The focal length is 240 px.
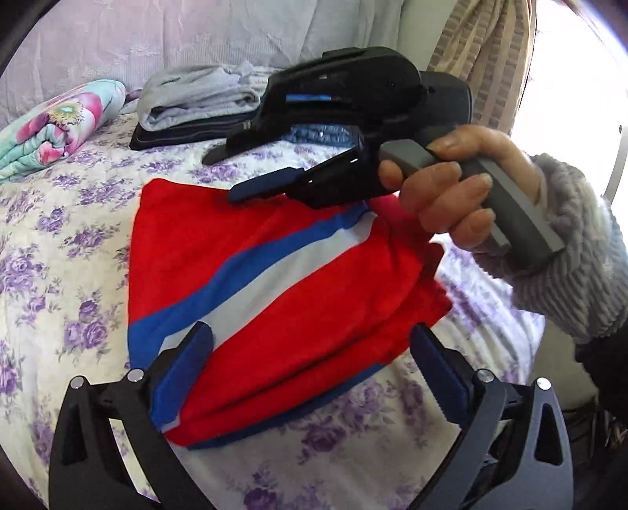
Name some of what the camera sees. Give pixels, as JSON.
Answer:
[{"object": "floral bedspread", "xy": [59, 243]}, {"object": "floral rolled blanket", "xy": [51, 122]}]

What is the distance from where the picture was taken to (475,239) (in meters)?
0.10

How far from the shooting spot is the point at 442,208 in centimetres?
10.4

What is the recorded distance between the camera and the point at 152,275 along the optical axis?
127 mm

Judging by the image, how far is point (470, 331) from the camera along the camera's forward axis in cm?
17.4

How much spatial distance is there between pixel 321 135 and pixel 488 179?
0.46 meters

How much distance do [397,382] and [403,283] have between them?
65mm

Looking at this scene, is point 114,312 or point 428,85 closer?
point 428,85

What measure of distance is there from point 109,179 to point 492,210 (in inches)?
15.56

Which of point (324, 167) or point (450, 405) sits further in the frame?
point (324, 167)

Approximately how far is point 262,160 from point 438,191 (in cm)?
30.0

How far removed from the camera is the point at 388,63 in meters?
0.09

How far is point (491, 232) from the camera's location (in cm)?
8.7

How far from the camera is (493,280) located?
0.25 m

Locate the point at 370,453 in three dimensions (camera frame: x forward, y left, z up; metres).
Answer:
(0.094, -0.031, -0.102)

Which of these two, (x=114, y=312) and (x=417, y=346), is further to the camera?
(x=114, y=312)

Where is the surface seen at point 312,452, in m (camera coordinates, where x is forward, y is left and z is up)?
(0.091, -0.001, -0.096)

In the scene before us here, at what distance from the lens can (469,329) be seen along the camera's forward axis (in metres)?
0.18
